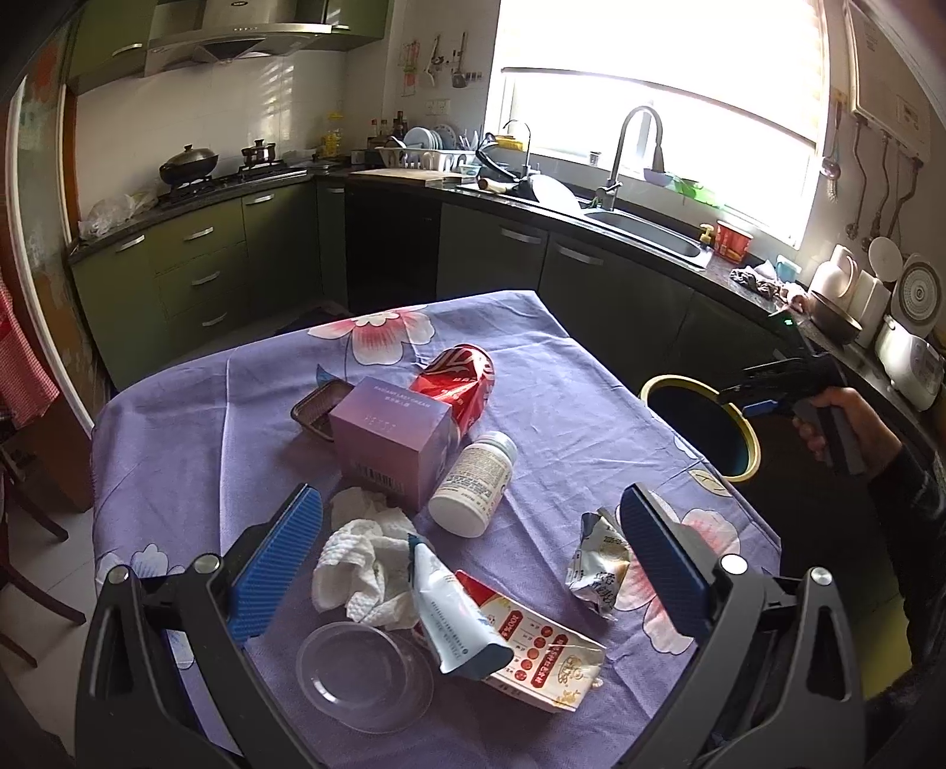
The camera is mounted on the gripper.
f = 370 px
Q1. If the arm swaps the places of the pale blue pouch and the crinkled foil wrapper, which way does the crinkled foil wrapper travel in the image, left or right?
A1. left

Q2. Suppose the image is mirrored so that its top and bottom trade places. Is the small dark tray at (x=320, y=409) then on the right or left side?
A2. left

